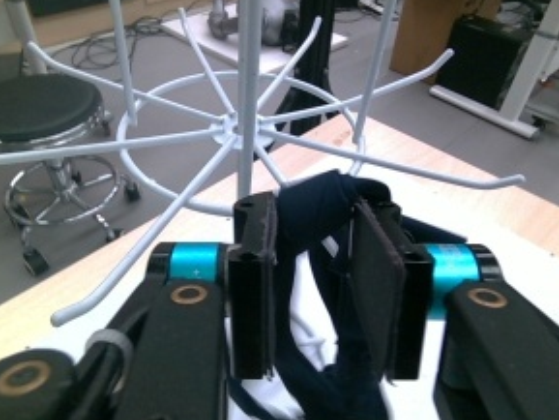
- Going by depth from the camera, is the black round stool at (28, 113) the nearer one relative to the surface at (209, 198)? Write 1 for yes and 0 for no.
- 0
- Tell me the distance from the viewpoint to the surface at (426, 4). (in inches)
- 76.6 in
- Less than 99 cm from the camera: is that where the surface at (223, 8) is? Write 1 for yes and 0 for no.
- 0
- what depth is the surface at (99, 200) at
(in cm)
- 132.2 cm
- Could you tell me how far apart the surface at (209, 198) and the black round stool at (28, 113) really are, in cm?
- 73.3 cm
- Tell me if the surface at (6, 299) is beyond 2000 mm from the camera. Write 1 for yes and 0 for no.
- 0
